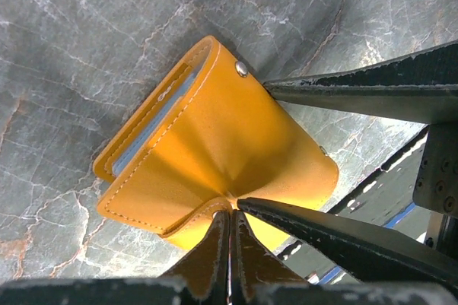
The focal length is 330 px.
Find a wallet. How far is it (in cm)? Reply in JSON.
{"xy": [209, 147], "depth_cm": 13.1}
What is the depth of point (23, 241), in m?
0.140
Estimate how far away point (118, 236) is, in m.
0.160
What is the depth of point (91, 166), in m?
0.135
